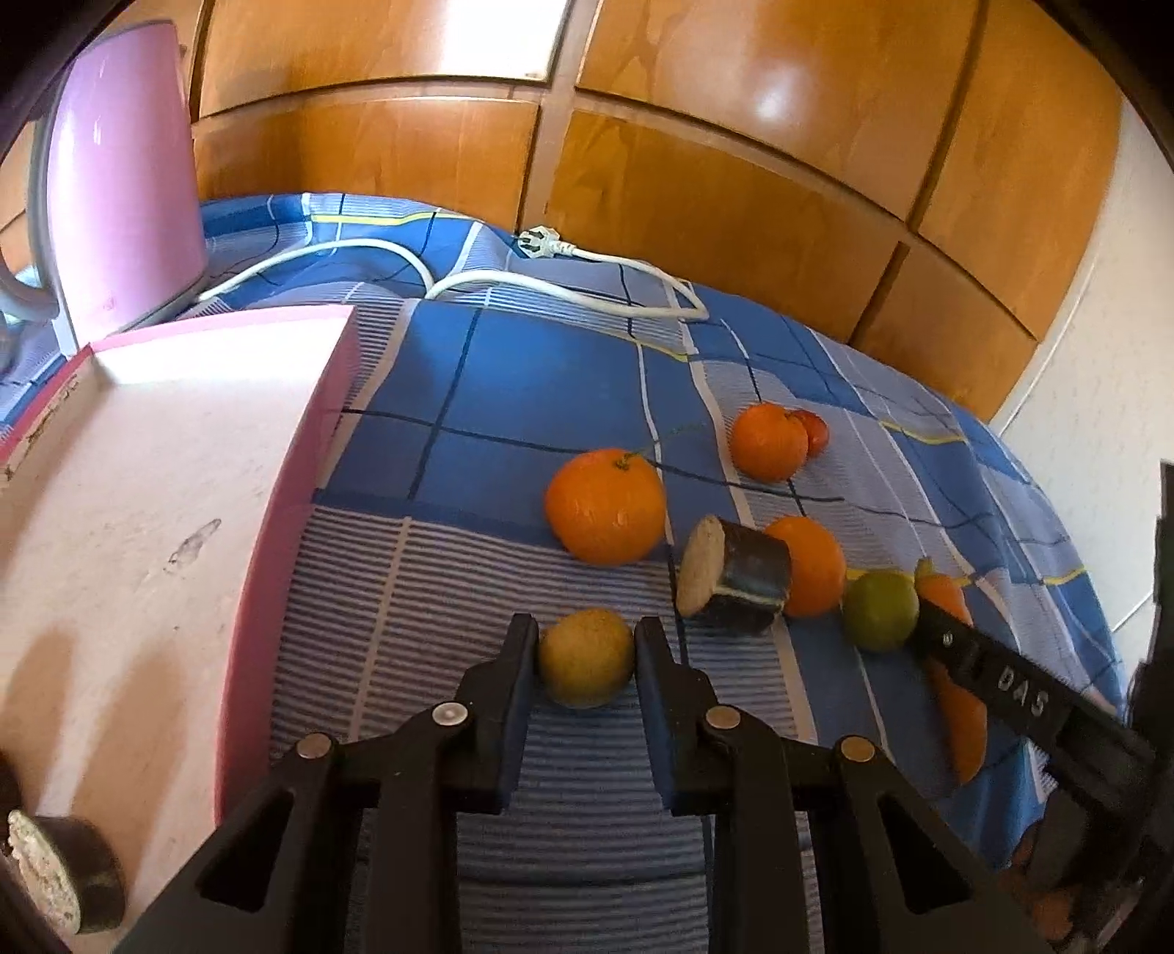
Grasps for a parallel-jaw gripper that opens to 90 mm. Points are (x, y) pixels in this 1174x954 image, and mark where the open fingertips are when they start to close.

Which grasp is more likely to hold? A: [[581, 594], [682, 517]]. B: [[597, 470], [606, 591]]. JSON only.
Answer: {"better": "B", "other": "slips"}

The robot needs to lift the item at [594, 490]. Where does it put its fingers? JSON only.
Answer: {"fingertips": [[577, 587], [668, 507]]}

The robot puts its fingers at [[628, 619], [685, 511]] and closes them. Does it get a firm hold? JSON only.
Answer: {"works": false, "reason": "slips"}

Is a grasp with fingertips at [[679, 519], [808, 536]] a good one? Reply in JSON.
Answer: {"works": false, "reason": "slips"}

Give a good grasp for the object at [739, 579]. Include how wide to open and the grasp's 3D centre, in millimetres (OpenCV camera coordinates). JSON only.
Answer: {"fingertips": [[633, 585], [795, 601]], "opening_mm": 63, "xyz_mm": [46, 28, 142]}

